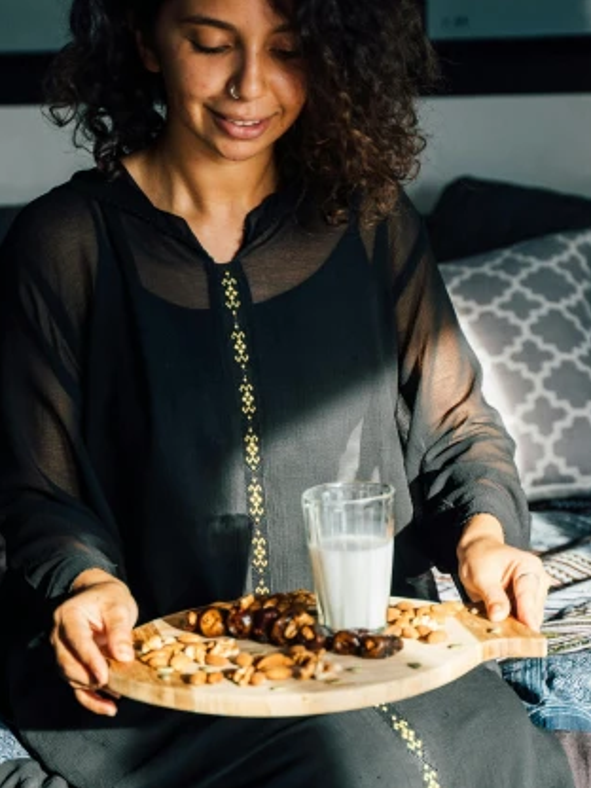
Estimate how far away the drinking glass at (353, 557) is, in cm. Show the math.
Endpoints: (347, 481), (351, 631)
True span: about 12.8 cm
Span in pixels = sqrt((351 - 347)^2 + (631 - 481)^2) = 150 px
Focal length: about 1720 px
Distance from the camera = focal length * true span / span in pixels = 1720 * 12.8 / 150 = 146.8 cm
